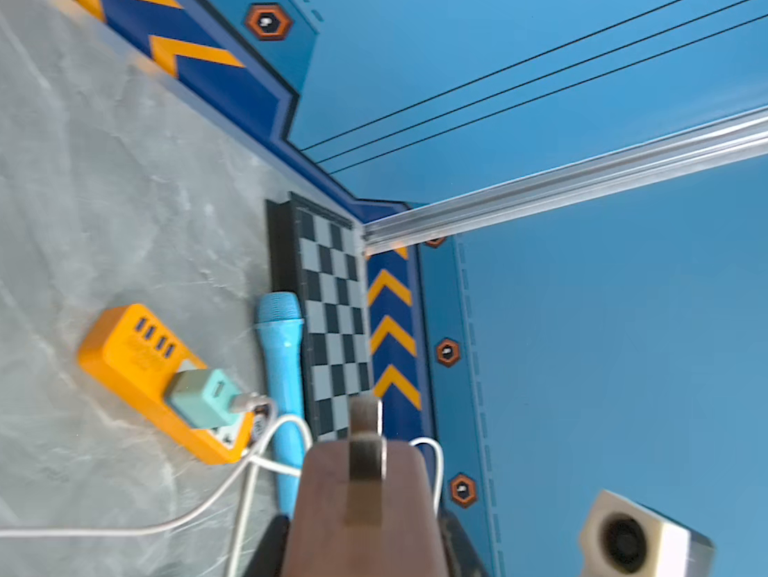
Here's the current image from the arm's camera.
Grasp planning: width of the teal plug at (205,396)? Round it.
About 5 cm.
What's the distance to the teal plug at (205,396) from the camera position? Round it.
It's 34 cm away.
